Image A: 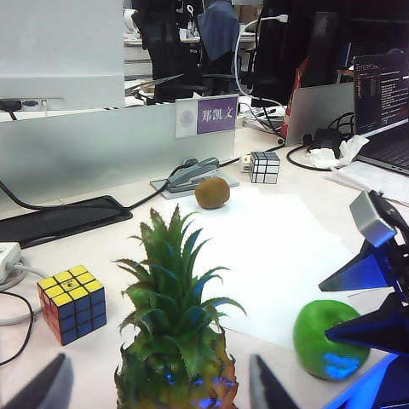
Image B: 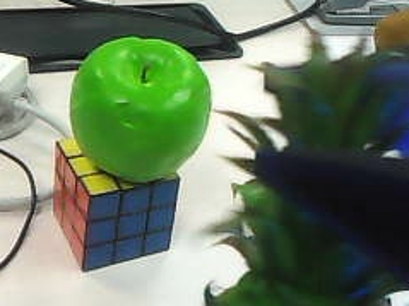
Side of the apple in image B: left.
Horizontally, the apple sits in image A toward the right.
